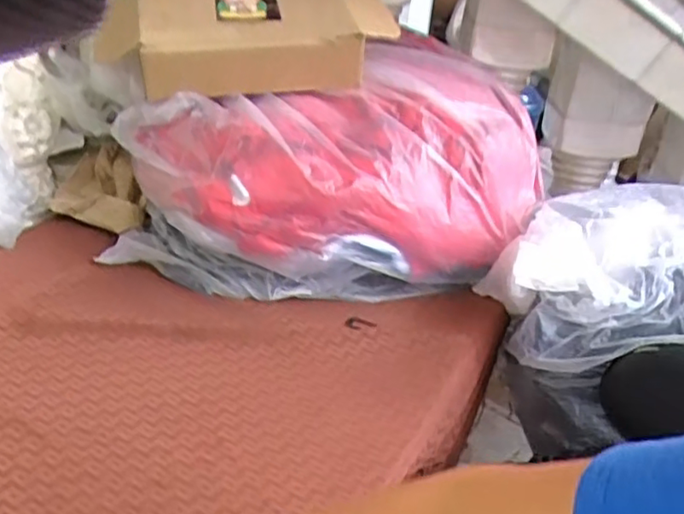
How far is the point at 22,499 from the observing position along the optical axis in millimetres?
533

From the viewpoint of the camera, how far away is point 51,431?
602 mm

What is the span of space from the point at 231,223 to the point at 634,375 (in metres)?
0.471

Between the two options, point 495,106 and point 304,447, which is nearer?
point 304,447

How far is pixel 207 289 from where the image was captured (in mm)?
787

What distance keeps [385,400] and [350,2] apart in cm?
50.6

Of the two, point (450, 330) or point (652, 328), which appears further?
point (450, 330)

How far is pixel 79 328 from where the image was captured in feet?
2.395

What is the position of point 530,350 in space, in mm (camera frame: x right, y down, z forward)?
(216, 107, 721)

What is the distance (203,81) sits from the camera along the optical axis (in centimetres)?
78.8

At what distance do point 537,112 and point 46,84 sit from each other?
5.159 ft

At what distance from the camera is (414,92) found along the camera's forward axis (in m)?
0.798

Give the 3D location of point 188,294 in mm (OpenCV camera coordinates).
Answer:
(-192, 46, 786)

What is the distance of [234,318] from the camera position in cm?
74.9

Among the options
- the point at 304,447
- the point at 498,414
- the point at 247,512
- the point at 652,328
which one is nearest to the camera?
the point at 247,512

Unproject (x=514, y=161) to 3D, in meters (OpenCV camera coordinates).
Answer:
(0.222, -0.122, 0.813)

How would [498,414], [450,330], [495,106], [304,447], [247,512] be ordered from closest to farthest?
[247,512] < [304,447] < [450,330] < [495,106] < [498,414]

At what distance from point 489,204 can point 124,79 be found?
49.4 centimetres

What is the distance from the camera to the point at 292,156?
2.334 ft

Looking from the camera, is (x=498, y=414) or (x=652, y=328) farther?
(x=498, y=414)

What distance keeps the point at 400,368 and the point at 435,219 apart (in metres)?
0.180

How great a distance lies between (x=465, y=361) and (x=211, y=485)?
332 mm

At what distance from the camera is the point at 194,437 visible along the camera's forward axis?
0.613m
